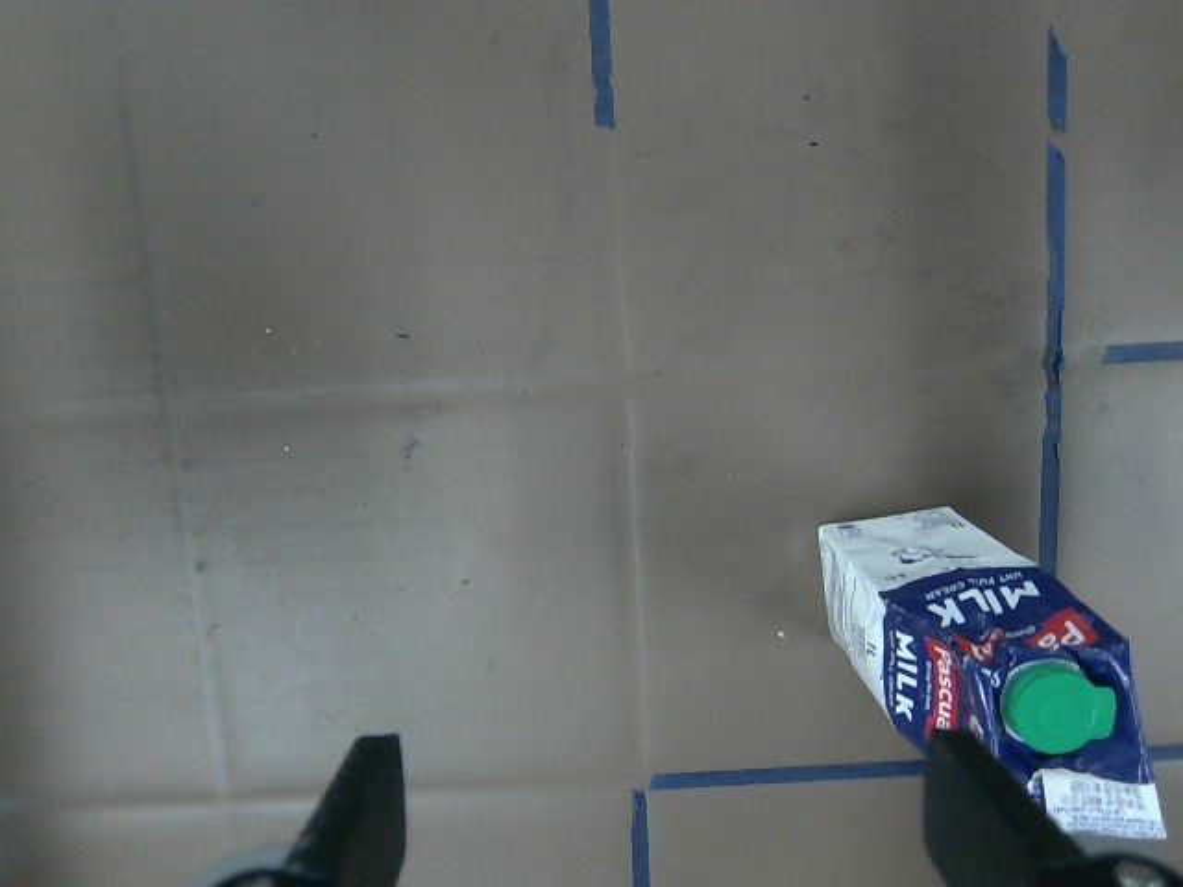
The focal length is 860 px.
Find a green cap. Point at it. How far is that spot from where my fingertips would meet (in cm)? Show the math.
Where the fingertips would meet: pixel (659, 755), depth ~ 16.0 cm
Green cap: pixel (1054, 710), depth ~ 29.5 cm
Ahead = object depth - fingertip depth = 29.5 - 16.0 = 13.5 cm
Right of the fingertips ~ 14.7 cm
Down from the fingertips ~ 3.3 cm
Straight-line distance = sqrt(ahead**2 + right**2 + down**2) = sqrt(13.5**2 + 14.7**2 + 3.3**2) = 20.2 cm
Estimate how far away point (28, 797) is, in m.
0.504
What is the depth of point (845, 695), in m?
0.493
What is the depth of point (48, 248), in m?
0.452
